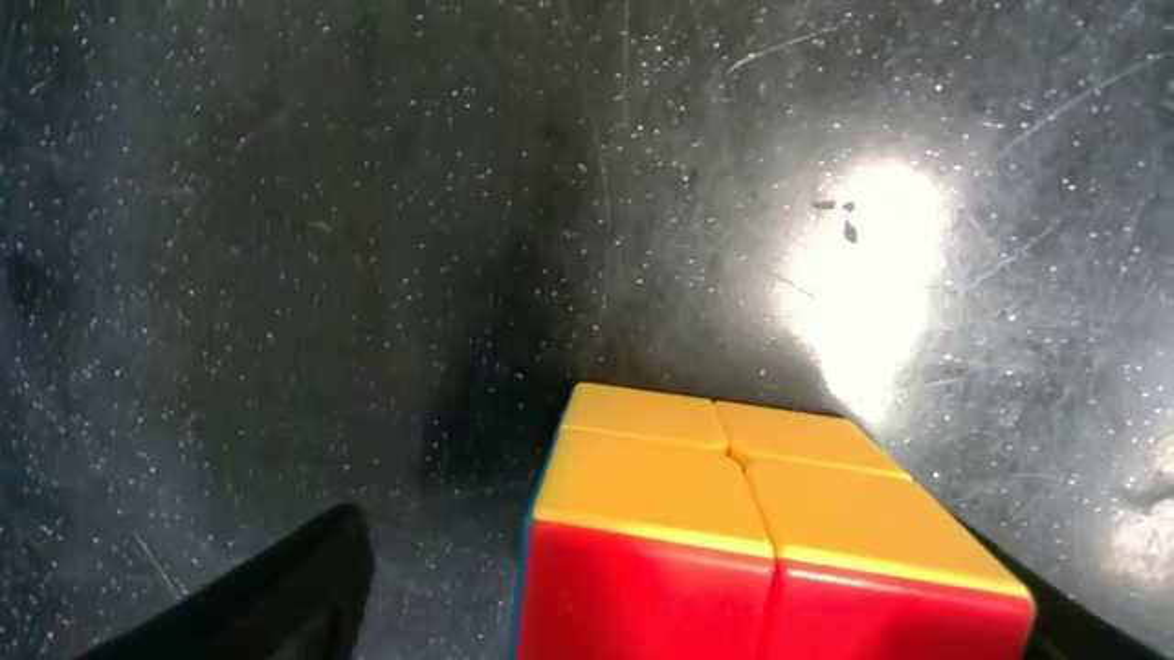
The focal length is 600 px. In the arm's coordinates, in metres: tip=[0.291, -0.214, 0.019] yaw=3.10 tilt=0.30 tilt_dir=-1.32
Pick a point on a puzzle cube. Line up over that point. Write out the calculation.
Puzzle cube: pixel (736, 486)
Going straight down, the gripper lands at: (585, 519)
Offset right in the picture ≈ 0.021 m
Offset up in the picture ≈ 0.016 m
Picture right, in the arm's axes = (cos(yaw), sin(yaw)) = (cos(3.10), sin(3.10)) = (-0.999, 0.042)
Picture up, in the arm's axes = (-sin(yaw), cos(yaw)) = (-0.042, -0.999)
Move = offset right × picture right + offset up × picture up = 0.021 × (-0.999, 0.042) + 0.016 × (-0.042, -0.999) = (-0.022, -0.015) m
Goal = tip + move = (0.291, -0.214) + (-0.022, -0.015) = (0.269, -0.229) m
Length of the move = √((-0.022)² + (-0.015)²) = 0.027 m
Lined up before the move (within 0.02 m)? 0.027 ≥ 0.02, so no
